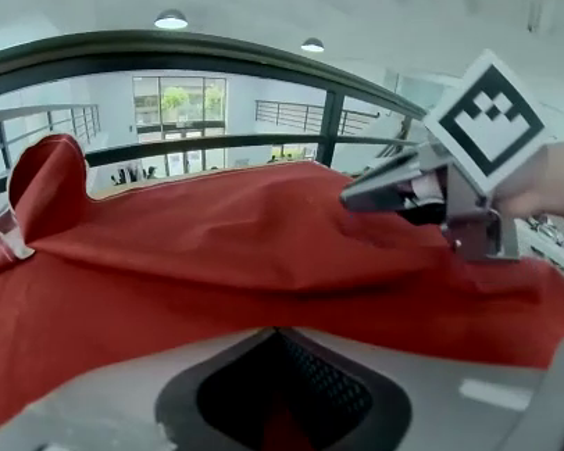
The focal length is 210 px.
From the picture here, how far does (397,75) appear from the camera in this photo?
4550 mm

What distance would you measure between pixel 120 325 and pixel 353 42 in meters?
6.03

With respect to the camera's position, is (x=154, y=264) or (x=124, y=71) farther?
(x=124, y=71)

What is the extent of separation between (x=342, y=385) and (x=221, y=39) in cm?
54.6

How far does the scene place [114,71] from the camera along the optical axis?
0.865 ft

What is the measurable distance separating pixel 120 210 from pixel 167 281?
12.1cm

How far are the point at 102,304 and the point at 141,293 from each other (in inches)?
1.21

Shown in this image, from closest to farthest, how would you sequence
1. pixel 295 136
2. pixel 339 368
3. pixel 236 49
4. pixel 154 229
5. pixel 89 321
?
1. pixel 339 368
2. pixel 89 321
3. pixel 154 229
4. pixel 236 49
5. pixel 295 136

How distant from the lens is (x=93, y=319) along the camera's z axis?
10.6 cm

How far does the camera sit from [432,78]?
3850 mm

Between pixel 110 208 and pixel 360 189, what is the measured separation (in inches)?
10.38

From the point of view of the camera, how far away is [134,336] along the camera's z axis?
0.349 feet

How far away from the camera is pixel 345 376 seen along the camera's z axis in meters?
0.06

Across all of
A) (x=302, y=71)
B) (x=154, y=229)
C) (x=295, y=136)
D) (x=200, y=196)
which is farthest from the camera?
(x=295, y=136)

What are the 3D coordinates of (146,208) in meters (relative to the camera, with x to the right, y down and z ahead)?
(-0.146, -0.018, 0.201)

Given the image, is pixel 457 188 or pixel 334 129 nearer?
pixel 457 188

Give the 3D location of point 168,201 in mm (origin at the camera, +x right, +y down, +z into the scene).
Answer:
(-131, -27, 223)

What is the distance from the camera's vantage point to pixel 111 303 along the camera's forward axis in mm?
116

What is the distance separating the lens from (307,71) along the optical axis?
50.0cm

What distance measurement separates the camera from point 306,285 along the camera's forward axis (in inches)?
5.49

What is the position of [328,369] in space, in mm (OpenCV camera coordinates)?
(18, 56, 71)

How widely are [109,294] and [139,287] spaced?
24mm
